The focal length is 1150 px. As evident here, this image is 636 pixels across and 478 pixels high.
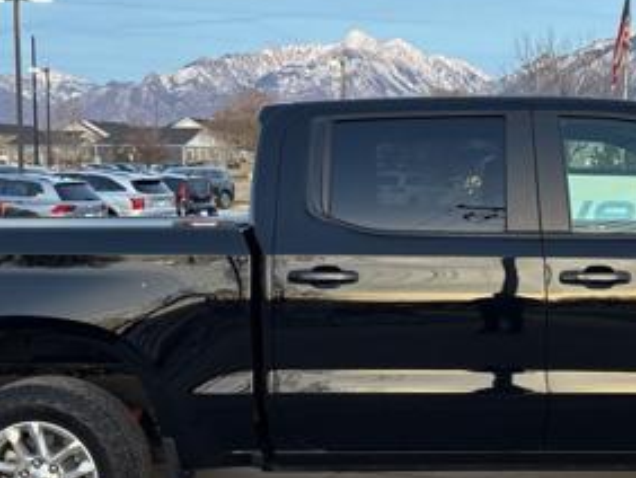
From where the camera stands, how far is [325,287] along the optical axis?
4.55 m

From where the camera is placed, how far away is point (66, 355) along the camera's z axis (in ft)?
16.2

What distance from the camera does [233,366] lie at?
15.2 feet

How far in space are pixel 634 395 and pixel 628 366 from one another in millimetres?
120

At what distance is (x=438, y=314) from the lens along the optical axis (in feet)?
14.7

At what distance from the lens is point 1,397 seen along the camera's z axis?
15.7ft

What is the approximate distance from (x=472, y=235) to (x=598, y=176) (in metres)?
0.57

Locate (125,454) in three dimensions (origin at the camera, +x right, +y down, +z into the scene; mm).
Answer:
(-761, 860, 4701)

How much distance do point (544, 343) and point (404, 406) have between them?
61 centimetres

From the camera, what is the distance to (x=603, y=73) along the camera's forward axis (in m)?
33.4

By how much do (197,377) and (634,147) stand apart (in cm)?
198

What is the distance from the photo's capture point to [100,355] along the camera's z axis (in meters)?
4.85

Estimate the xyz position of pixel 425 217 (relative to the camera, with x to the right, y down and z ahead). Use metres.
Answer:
(0.43, -0.09, 4.63)

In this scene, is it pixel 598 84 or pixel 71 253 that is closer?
pixel 71 253

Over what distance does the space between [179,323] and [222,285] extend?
0.23 m

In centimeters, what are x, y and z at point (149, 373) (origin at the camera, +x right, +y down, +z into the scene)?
(-66, 54, 469)

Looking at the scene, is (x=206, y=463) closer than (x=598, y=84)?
Yes

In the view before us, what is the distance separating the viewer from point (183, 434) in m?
4.73

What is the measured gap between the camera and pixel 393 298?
14.8 ft

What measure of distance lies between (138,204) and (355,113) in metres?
24.8
